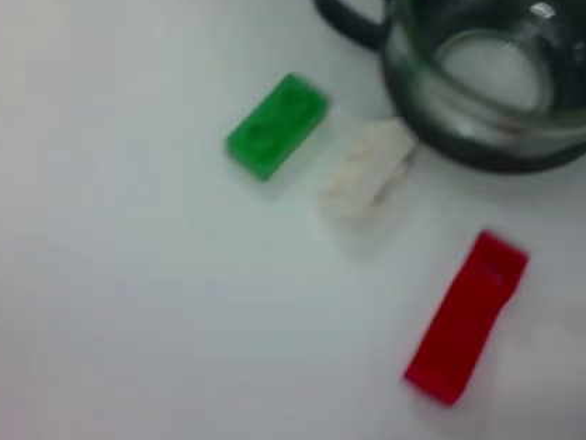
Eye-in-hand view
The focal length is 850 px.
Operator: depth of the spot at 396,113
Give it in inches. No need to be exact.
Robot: 10
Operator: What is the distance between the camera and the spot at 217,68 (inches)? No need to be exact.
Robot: 11
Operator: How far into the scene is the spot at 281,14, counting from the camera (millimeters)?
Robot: 279
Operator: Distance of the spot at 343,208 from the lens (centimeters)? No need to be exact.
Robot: 25
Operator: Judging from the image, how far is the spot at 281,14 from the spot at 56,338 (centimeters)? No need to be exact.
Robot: 12
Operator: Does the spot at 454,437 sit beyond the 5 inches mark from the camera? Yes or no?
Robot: Yes.
